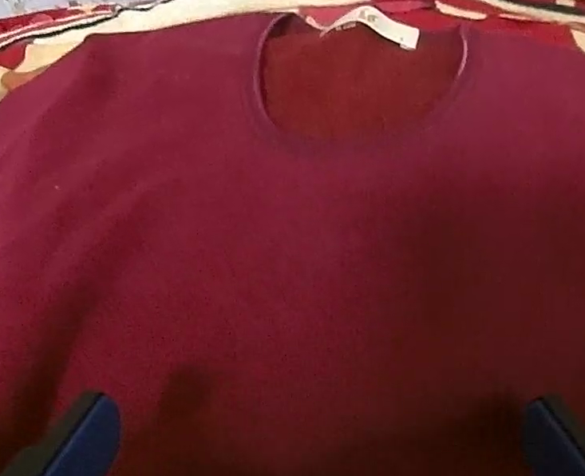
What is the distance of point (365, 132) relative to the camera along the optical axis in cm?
18.9

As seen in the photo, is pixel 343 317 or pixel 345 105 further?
pixel 345 105

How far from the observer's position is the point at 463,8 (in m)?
0.250

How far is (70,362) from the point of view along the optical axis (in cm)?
14.5

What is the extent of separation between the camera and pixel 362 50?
0.218 metres

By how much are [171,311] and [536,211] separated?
0.413 feet

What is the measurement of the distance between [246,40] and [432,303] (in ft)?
0.552

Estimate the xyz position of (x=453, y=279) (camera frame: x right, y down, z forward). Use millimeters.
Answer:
(49, 13, 142)

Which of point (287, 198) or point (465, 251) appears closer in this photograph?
point (465, 251)

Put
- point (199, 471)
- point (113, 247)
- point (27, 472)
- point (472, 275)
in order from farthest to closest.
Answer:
point (113, 247) → point (472, 275) → point (199, 471) → point (27, 472)

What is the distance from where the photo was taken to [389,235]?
157 mm

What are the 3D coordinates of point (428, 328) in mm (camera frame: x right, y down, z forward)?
(39, 26, 135)

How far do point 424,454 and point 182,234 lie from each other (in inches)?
4.35

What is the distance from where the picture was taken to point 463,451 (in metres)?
0.111

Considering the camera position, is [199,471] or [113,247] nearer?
[199,471]

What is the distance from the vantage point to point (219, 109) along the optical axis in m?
0.211

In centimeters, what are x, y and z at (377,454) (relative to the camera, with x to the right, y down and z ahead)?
(2.1, 5.5, 11.6)

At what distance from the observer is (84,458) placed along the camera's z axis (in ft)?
0.295

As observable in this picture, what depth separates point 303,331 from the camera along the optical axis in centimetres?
14.2

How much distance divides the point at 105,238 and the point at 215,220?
44 millimetres

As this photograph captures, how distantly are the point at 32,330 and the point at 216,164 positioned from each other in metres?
0.095

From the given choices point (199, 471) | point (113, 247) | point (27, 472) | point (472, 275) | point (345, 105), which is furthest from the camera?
point (345, 105)

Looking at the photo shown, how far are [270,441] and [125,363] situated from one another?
0.175ft
